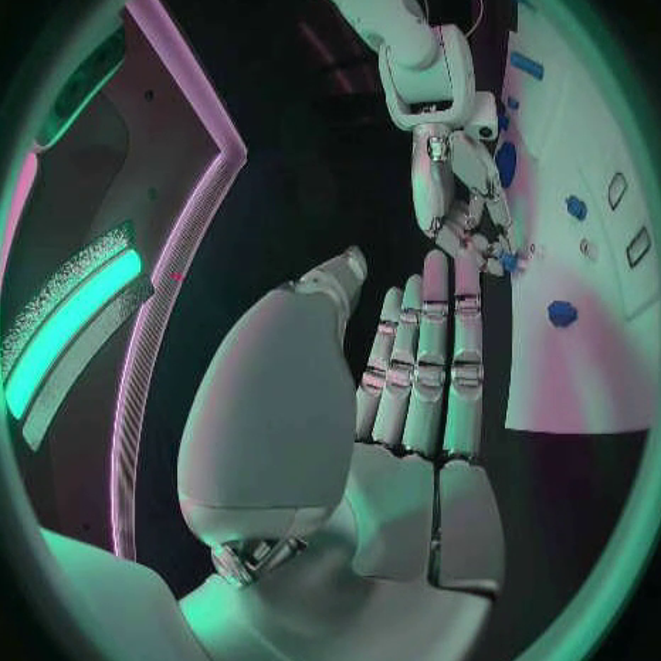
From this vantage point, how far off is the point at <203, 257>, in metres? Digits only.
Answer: 1.266
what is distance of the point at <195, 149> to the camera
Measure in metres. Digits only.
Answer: 1.097
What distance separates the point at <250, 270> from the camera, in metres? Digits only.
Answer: 1.028
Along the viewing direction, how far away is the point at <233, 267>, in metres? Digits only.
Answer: 1.095
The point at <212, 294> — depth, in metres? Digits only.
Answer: 1.109
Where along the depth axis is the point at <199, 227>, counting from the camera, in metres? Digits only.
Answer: 1.307
